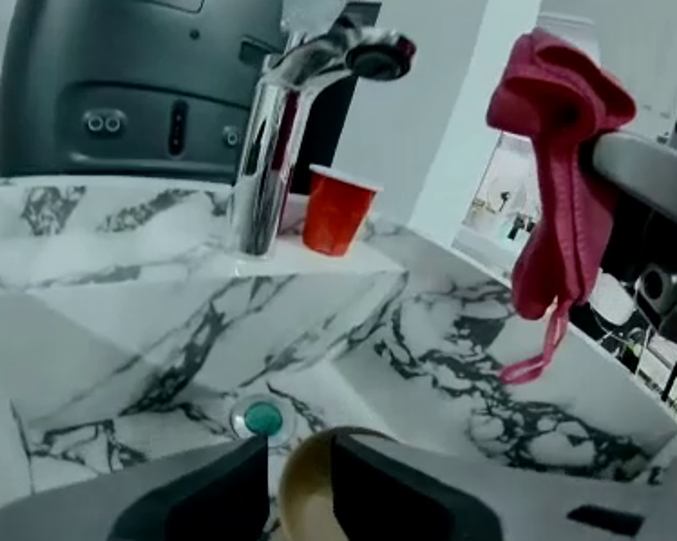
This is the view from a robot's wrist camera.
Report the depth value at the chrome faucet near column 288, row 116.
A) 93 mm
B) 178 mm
B
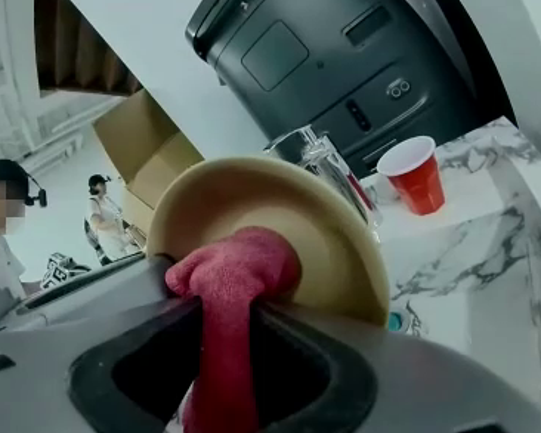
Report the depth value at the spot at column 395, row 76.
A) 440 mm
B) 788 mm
A
